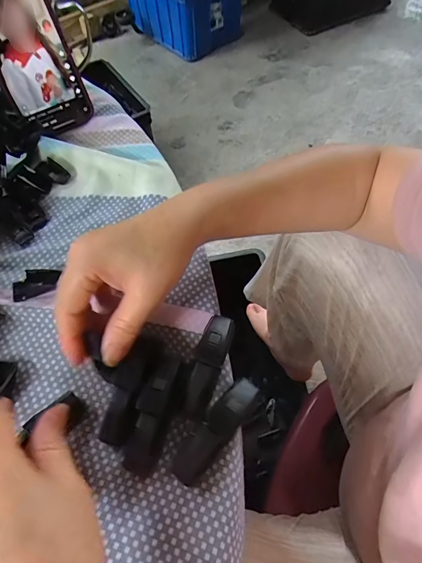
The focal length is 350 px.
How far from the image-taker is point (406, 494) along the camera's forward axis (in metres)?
0.247

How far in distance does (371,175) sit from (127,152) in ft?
0.782

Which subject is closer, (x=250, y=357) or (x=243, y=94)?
(x=250, y=357)

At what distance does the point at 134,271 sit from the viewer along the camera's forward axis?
21.5 cm

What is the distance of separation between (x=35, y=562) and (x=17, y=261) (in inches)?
9.18

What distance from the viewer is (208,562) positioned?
19.6 cm

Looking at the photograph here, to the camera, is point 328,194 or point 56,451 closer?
point 56,451

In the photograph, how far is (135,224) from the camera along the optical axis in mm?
215

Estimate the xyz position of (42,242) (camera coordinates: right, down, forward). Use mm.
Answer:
(-150, -35, 315)

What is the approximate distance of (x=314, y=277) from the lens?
0.395 m

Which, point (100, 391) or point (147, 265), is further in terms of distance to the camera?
point (100, 391)

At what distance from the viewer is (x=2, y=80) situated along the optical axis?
1.147ft

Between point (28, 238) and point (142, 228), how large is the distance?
0.516ft

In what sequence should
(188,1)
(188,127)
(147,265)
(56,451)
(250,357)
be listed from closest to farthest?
(56,451)
(147,265)
(250,357)
(188,127)
(188,1)

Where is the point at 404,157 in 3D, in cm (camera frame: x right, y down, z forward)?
(15.9, -10.2, 29.2)

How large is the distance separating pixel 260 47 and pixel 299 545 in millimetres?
2426

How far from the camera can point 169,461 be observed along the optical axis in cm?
22.2

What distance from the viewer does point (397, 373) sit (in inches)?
15.42

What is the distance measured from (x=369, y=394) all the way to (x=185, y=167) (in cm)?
142.0

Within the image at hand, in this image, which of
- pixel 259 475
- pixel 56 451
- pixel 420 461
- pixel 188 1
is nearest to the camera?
pixel 56 451

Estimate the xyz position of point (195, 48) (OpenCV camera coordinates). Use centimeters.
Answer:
(-9.0, -137.4, 208.8)

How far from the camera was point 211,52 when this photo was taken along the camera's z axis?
211.9 cm

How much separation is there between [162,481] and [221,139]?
1.620 metres
